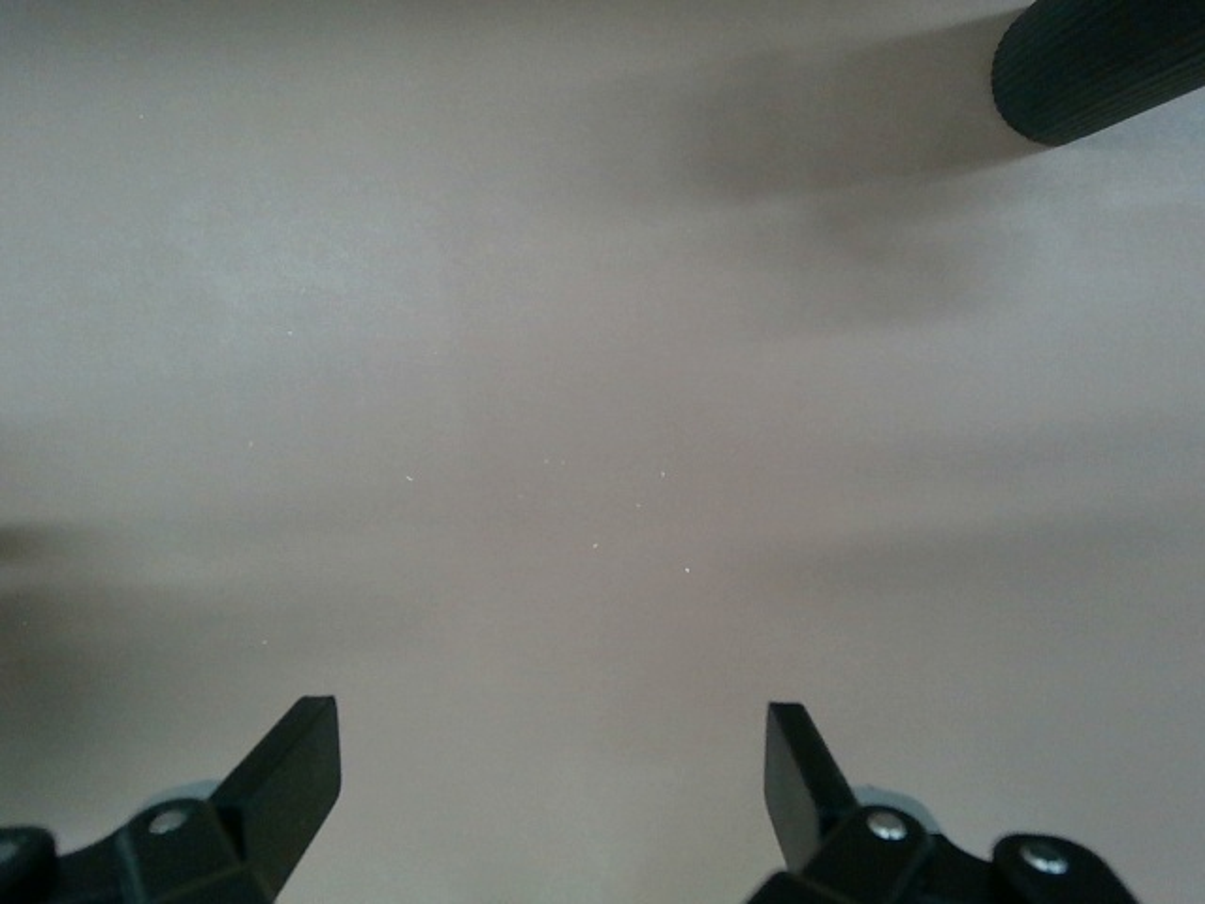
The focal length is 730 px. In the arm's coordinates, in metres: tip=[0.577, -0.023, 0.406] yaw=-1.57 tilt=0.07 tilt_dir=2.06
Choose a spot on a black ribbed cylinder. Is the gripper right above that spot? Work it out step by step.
Black ribbed cylinder: at (1102, 64)
Spot straight below the gripper: (622, 453)
Error right in the image ≈ 0.261 m
Error up in the image ≈ 0.229 m
Image right, in the arm's axes = (cos(yaw), sin(yaw)) = (cos(-1.57), sin(-1.57)) = (0.001, -1.000)
Image up, in the arm's axes = (-sin(yaw), cos(yaw)) = (1.000, 0.001)
Move = error right × image right + error up × image up = 0.261 × (0.001, -1.000) + 0.229 × (1.000, 0.001) = (0.229, -0.261) m
New position = tip + move = (0.577, -0.023) + (0.229, -0.261) = (0.806, -0.284) m
Distance to move = √(0.229² + (-0.261)²) = 0.347 m
Lined up (within 0.02 m)? 0.347 ≥ 0.02, so no
